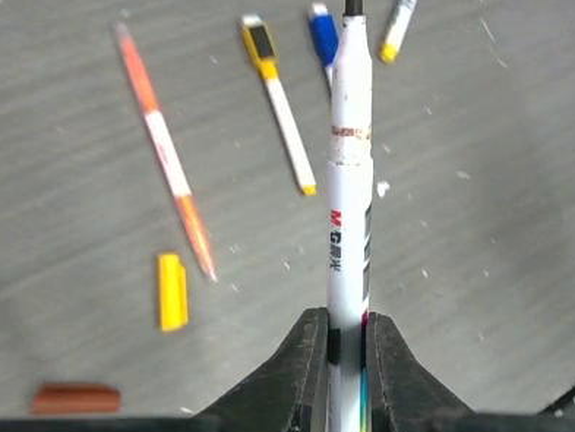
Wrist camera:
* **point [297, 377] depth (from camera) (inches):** 3.8
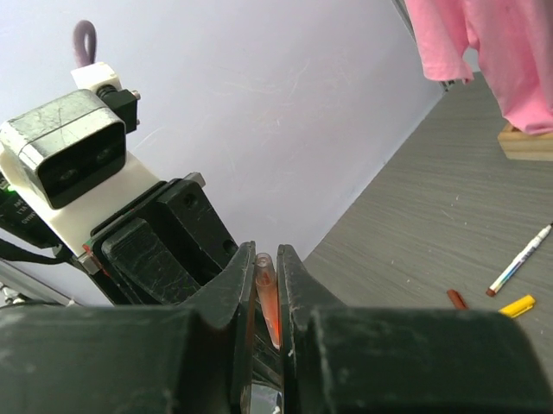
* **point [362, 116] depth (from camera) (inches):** 33.7
